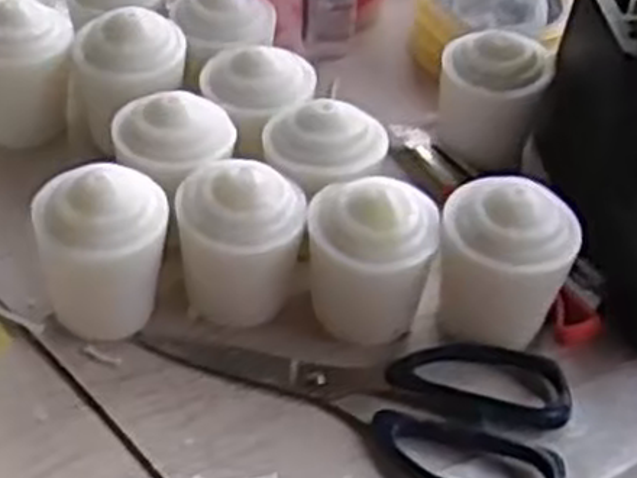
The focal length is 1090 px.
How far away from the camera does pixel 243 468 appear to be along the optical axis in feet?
1.455

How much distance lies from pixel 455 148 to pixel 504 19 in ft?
0.429

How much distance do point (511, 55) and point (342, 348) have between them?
0.183 meters

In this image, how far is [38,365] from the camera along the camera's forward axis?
0.473m

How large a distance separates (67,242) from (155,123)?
8.1 cm

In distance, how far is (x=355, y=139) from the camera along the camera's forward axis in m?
0.506

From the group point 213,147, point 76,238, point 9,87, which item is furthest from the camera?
point 9,87

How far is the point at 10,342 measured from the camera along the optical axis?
0.481 meters

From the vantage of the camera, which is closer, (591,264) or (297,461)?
(297,461)

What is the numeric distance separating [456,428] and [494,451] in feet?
0.058

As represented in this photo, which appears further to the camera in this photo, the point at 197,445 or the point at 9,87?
the point at 9,87

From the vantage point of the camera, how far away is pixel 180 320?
0.499 m

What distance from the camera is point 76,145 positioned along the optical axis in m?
0.598

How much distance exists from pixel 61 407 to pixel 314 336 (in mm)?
118

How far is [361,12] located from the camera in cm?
66.4

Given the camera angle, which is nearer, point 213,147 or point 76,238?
point 76,238

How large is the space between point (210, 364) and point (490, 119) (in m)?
0.201

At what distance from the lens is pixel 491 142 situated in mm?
580

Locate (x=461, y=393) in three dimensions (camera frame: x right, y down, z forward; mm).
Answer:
(60, 66, 478)

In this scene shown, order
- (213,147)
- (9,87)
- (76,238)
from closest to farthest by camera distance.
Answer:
(76,238) → (213,147) → (9,87)

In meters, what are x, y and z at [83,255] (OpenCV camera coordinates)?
(-0.098, 0.007, 0.450)

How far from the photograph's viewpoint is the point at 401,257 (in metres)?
0.467

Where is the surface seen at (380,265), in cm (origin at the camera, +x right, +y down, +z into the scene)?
(2.6, 1.1, 46.6)
